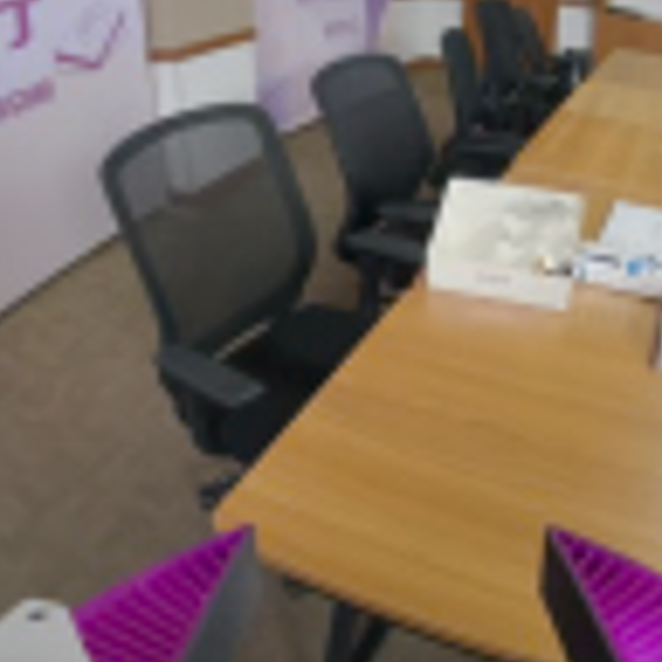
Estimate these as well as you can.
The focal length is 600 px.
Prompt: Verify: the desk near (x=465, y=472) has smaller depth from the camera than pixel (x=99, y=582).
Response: yes

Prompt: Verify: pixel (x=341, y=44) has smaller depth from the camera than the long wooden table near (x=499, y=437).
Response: no

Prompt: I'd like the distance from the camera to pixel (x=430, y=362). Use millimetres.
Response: 758 mm

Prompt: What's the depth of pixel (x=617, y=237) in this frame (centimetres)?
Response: 99.9 cm

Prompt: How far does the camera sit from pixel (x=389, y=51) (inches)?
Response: 194.7 in

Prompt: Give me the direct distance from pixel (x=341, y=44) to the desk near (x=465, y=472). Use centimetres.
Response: 411.6 cm

